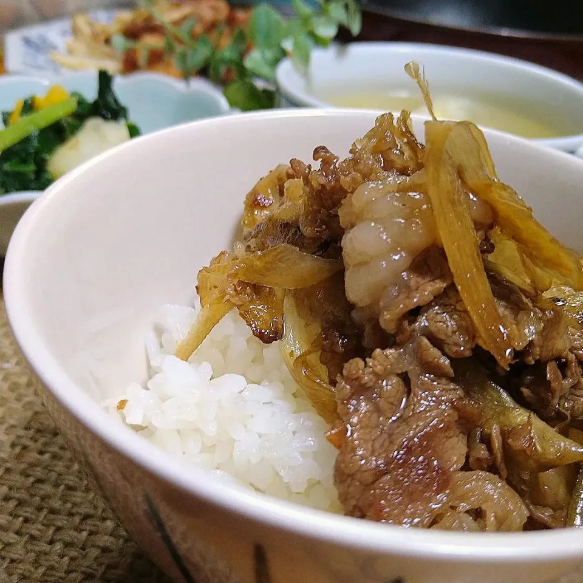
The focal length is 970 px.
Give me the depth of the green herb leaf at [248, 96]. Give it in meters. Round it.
0.48 meters
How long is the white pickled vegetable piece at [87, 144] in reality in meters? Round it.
0.04 meters
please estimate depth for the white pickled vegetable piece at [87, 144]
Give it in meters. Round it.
0.42 meters
